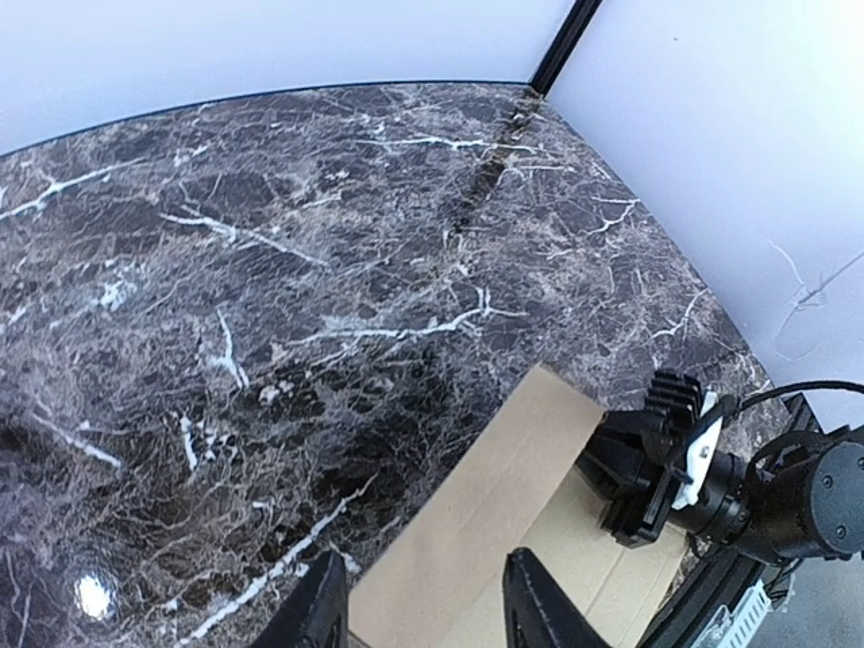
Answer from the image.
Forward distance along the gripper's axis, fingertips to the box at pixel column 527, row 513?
3.8 inches
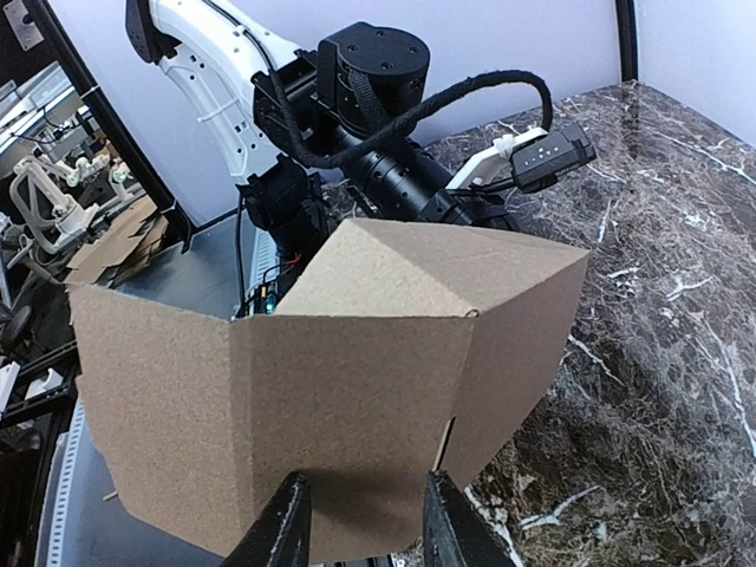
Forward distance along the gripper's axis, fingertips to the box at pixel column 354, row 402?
0.4 inches
